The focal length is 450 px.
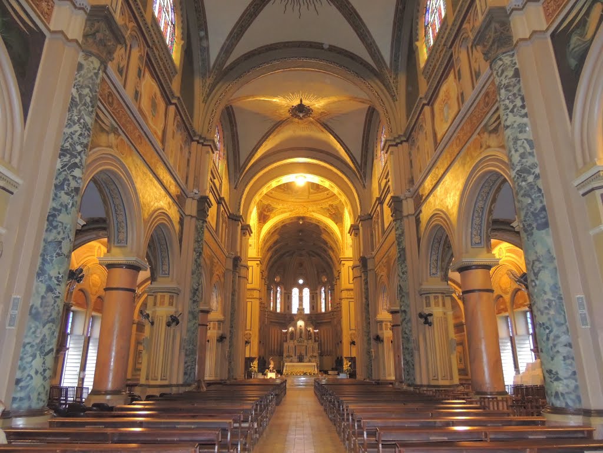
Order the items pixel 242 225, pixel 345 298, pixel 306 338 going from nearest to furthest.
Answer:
pixel 242 225, pixel 345 298, pixel 306 338

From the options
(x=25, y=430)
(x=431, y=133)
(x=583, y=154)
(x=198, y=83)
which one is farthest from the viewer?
(x=198, y=83)

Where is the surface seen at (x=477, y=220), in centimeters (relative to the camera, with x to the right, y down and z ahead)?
(410, -13, 1057)

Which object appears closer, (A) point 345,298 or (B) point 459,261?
(B) point 459,261

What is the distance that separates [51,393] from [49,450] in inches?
608

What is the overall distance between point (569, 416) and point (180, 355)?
35.5ft

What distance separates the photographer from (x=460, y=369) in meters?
26.1

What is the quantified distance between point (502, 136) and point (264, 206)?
2672 cm

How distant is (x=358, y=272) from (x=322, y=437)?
16547 millimetres

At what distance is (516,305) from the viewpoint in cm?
2214

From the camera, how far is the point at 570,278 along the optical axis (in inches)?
245

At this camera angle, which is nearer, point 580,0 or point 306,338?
point 580,0

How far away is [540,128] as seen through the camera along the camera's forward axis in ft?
22.6

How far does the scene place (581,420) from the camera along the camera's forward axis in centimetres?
578

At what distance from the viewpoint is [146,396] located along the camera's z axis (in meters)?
11.3

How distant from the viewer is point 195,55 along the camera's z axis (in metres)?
15.9

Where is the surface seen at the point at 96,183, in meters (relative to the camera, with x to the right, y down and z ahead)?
(-4.62, -0.96, 10.24)

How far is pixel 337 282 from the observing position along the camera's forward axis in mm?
42312

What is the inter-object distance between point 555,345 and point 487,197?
469cm

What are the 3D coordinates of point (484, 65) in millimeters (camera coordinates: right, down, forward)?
(3849, -3378, 9539)

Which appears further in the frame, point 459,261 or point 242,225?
point 242,225

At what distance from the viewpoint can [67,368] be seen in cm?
2128

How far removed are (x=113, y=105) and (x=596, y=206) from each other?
8973mm
